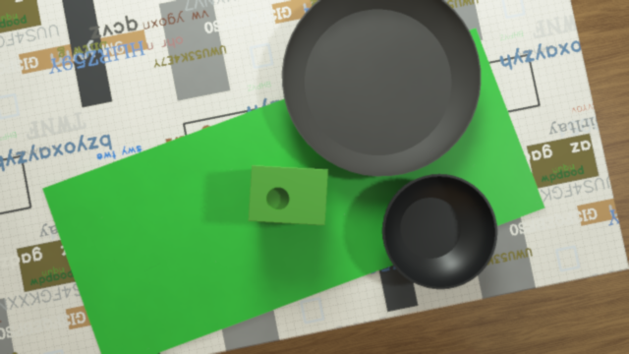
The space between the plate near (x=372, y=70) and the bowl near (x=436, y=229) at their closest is 0.3 inches.
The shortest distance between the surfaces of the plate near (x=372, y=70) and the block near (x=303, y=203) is 0.4 inches.
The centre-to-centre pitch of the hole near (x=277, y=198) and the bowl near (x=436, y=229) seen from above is 6.4 inches.
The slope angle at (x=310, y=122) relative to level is 39°.
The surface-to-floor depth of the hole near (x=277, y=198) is 0.4 inches.
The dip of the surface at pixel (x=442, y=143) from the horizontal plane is 46°.
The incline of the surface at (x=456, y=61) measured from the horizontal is 39°.
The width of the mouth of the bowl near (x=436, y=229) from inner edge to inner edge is 4.3 inches.
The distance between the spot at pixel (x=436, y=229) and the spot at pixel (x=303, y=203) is 6.1 inches.
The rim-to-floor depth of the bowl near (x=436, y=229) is 1.2 inches.
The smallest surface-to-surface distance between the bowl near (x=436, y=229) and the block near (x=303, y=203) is 2.3 inches.
